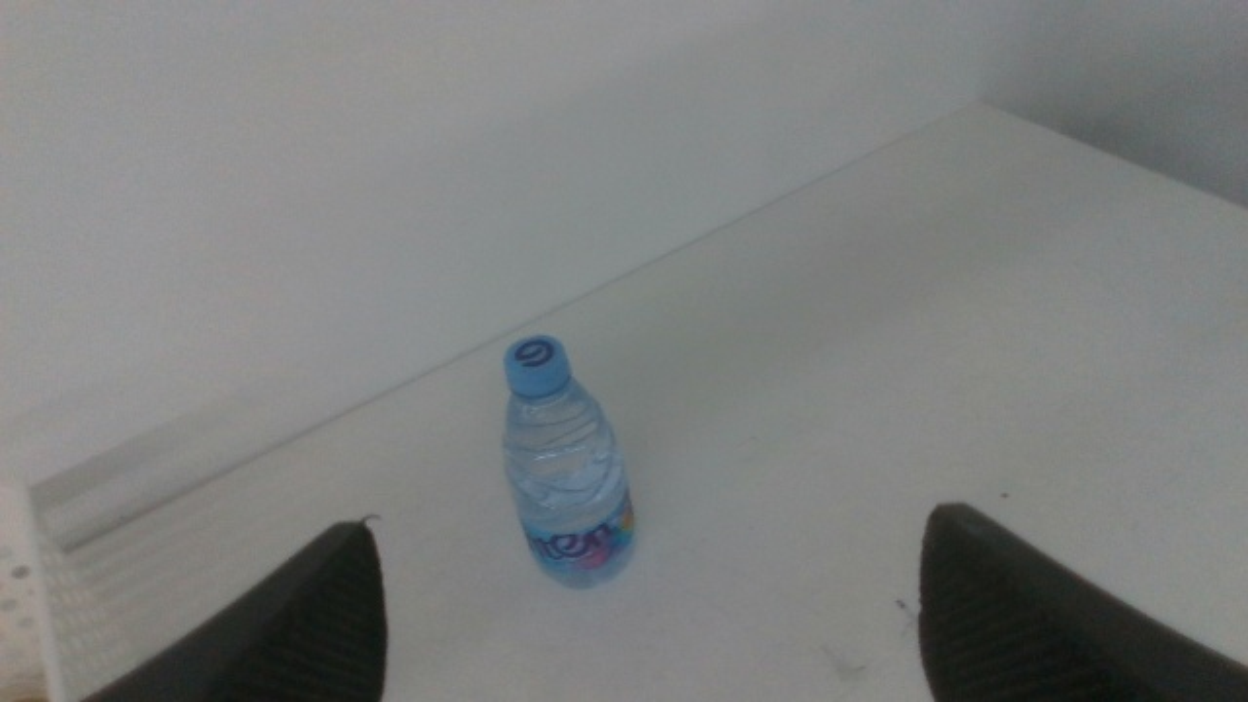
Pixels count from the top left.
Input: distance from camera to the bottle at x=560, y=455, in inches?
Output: Its depth is about 17.1 inches.
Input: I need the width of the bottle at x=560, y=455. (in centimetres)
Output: Around 5.7 centimetres, I'd say.
